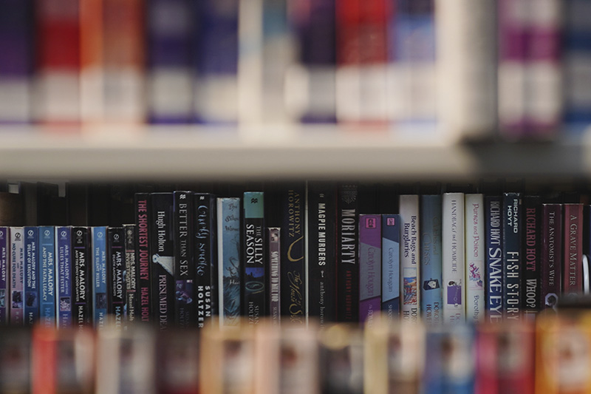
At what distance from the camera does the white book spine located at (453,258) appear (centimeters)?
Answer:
Roughly 100.0 cm.
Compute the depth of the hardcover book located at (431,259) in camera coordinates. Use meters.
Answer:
About 1.006 m.
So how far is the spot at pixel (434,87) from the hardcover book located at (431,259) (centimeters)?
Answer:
About 32.6 cm.
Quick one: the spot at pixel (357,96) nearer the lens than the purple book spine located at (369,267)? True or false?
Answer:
true
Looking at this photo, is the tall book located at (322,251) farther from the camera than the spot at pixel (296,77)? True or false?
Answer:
true
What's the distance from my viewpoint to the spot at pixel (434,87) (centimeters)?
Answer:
The spot at pixel (434,87) sits about 77.4 cm away.
